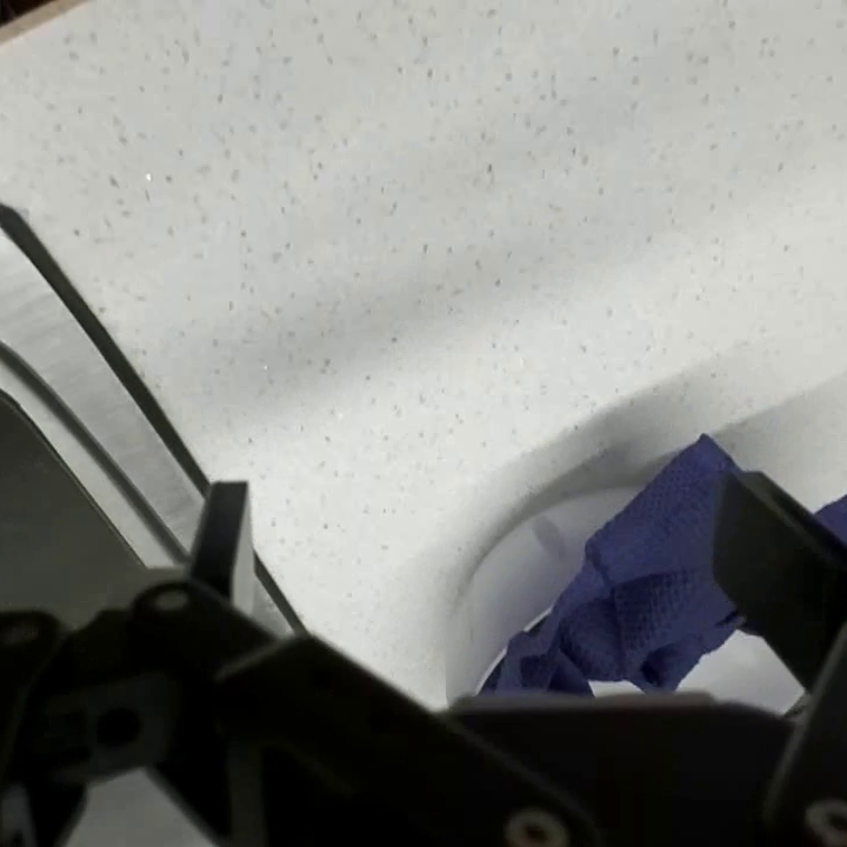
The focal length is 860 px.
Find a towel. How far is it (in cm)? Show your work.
Position in the image: (648, 578)
Endpoints: (585, 551), (694, 665)
Size in the image = √((694 − 585)² + (665 − 551)²) = 158 px
True size ≈ 7.4 cm
Depth = focal length × true size / size in the image = 860 × 7.4 / 158 = 40.3 cm
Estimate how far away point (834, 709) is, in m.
0.088
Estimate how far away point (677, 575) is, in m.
0.378
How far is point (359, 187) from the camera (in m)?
0.347
